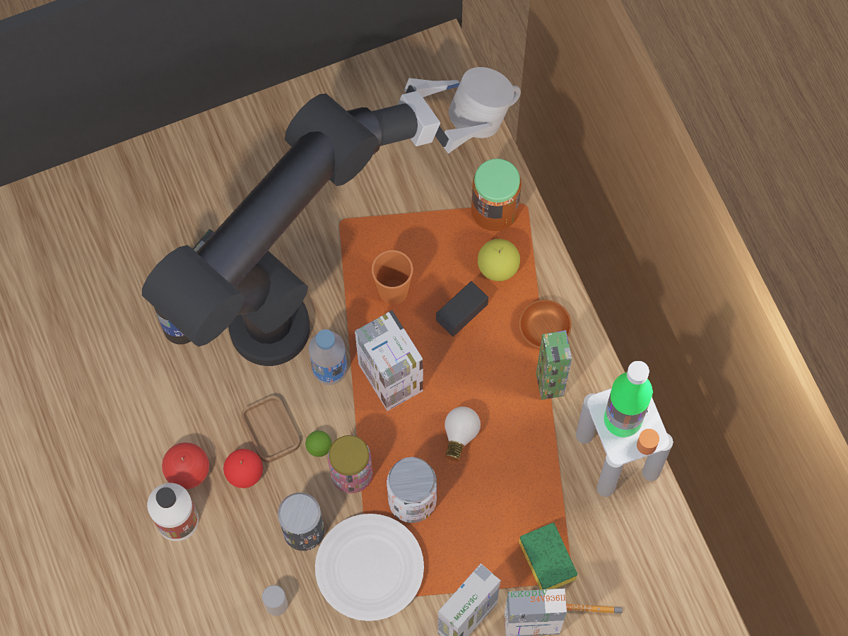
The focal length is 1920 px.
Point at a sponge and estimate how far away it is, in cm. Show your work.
Position in the image: (548, 557)
Edge pixels: (535, 530), (560, 586)
Size in pixels = sqrt((560 - 535)**2 + (586 - 530)**2) = 61 px
True size ~ 9.7 cm
Distance = focal length * true size / size in pixels = 1920 * 9.7 / 61 = 305.3 cm
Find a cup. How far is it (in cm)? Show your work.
Position in the image: (392, 275)
Edge pixels: (392, 250), (392, 304)
Size in pixels = 304 - 250 = 54 px
True size ~ 9.3 cm
Distance = focal length * true size / size in pixels = 1920 * 9.3 / 54 = 330.7 cm
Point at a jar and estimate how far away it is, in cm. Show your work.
Position in the image: (496, 194)
Edge pixels: (472, 192), (519, 197)
Size in pixels = sqrt((519 - 472)**2 + (197 - 192)**2) = 47 px
True size ~ 7.8 cm
Distance = focal length * true size / size in pixels = 1920 * 7.8 / 47 = 318.6 cm
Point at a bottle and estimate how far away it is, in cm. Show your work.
Position in the image: (628, 401)
Edge pixels: (610, 392), (648, 405)
Size in pixels = sqrt((648 - 610)**2 + (405 - 392)**2) = 40 px
True size ~ 5.8 cm
Distance = focal length * true size / size in pixels = 1920 * 5.8 / 40 = 278.4 cm
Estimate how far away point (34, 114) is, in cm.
311.3
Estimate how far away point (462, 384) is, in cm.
316.2
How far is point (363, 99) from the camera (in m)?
3.343
